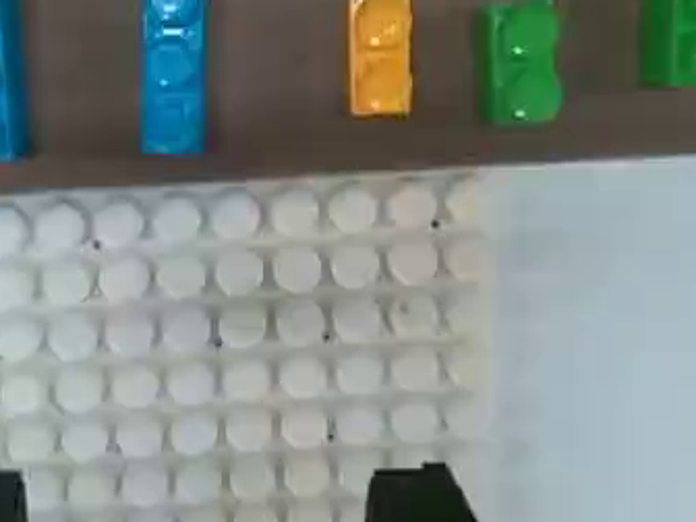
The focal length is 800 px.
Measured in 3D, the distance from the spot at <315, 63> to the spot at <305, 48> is 0.4 in.
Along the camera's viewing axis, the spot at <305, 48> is 17.4 in out.
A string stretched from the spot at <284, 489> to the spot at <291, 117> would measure 8.6 in.
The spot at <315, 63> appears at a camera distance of 17.5 in.
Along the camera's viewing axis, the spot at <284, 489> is 18.8 in out.
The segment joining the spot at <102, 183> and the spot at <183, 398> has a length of 5.2 in.
